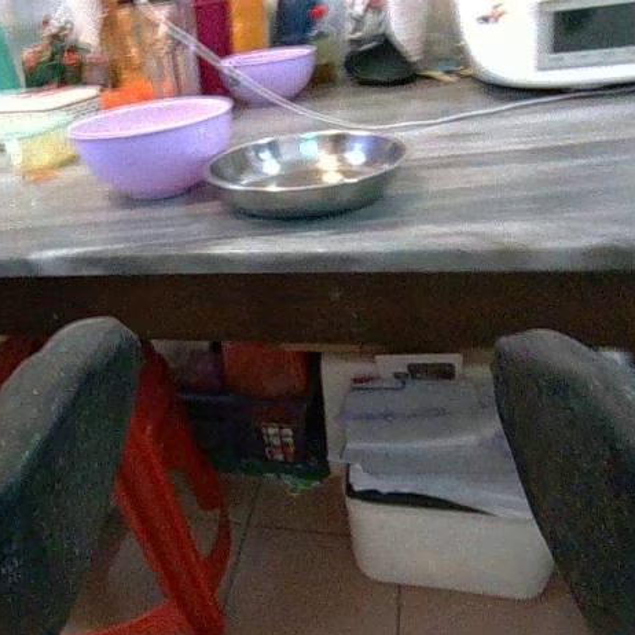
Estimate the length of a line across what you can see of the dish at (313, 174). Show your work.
True span ~ 13.4 cm
Edge pixels: (208, 183), (398, 167)
Span in the image = sqrt((398 - 208)**2 + (183 - 167)**2) = 191 px
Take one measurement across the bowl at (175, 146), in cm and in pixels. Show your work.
True span ~ 12.3 cm
Edge pixels: (81, 162), (230, 137)
Span in the image = sqrt((230 - 81)**2 + (162 - 137)**2) = 151 px
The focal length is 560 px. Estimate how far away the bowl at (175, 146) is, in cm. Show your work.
Distance from the camera = focal length * true span / span in the image = 560 * 12.3 / 151 = 45.6 cm
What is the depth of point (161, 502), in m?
0.727
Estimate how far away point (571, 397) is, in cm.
7.7
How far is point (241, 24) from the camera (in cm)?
85.3
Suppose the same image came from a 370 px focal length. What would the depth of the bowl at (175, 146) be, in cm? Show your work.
Distance from the camera = focal length * true span / span in the image = 370 * 12.3 / 151 = 30.1 cm
